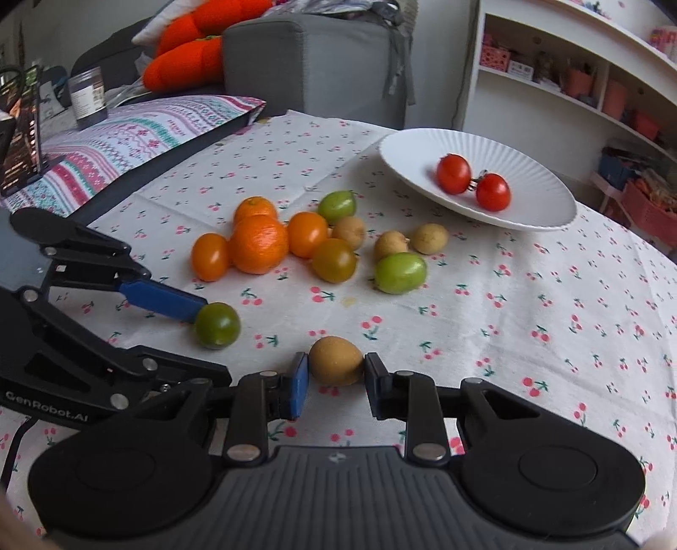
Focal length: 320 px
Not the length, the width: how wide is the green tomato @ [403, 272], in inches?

1.3

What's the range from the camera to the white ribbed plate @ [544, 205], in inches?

10.3

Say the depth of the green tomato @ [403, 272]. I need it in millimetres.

197

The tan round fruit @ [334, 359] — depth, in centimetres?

14.1

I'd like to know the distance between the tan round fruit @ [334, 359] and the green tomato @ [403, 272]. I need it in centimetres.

8.2

